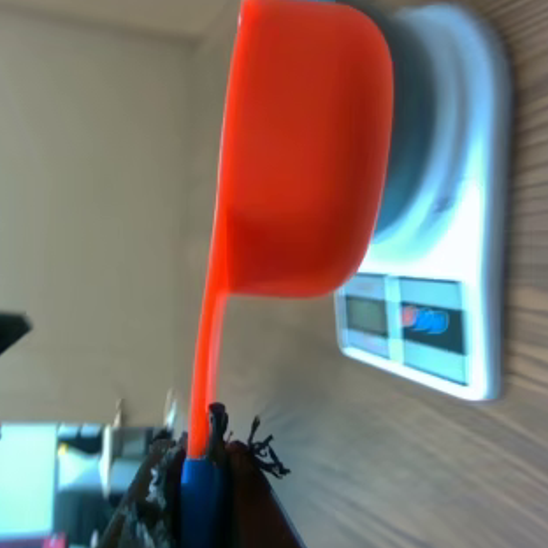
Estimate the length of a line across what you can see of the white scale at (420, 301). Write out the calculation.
Real size ≈ 21.1 cm
Opposite edges: (416, 381), (430, 6)
Size in the image = √((430 - 416)² + (381 - 6)²) = 375 px
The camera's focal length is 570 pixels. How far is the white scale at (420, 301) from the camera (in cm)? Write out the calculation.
Distance = focal length × real size / size in the image = 570 × 21.1 / 375 = 32.1 cm
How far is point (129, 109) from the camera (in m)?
1.056
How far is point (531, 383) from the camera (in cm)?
27.1
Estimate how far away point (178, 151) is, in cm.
109.9
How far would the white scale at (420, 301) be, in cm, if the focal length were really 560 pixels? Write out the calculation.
Distance = focal length × real size / size in the image = 560 × 21.1 / 375 = 31.5 cm
